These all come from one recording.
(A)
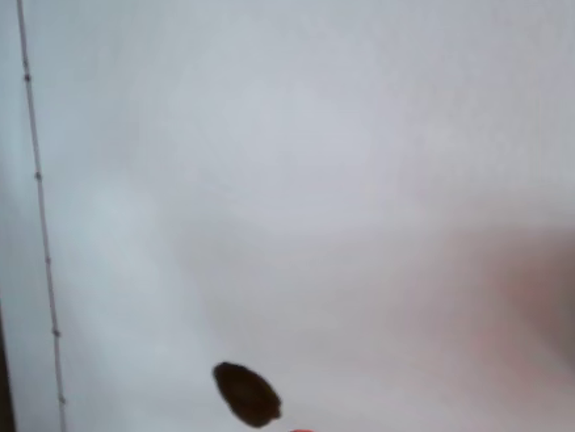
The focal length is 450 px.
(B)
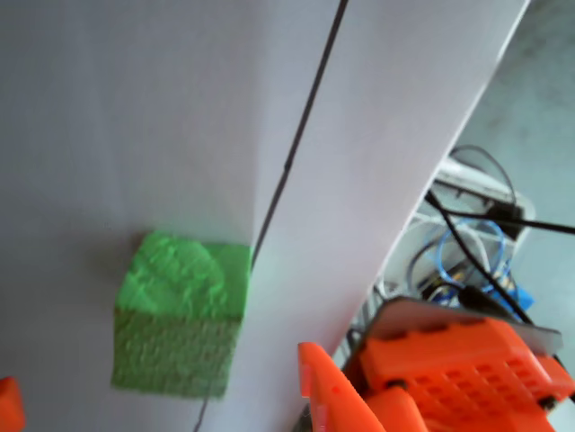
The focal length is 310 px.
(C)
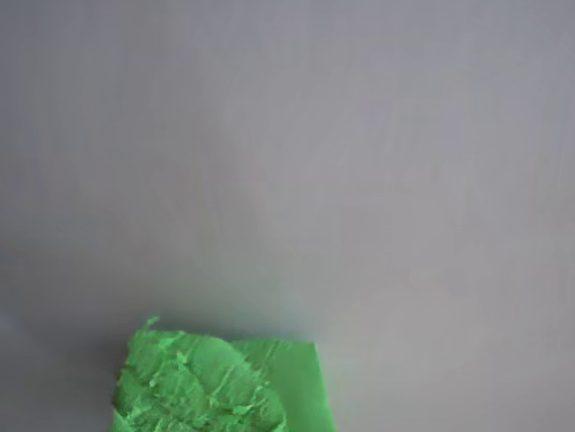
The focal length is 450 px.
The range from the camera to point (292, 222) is 95 mm.
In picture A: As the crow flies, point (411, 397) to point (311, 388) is 32 mm.
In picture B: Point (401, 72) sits 107 mm from the camera.
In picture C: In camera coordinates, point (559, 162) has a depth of 95 mm.
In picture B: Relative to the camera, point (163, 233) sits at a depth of 127 mm.
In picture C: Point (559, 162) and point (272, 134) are 58 mm apart.
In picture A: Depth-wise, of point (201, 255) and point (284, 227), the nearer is point (284, 227).
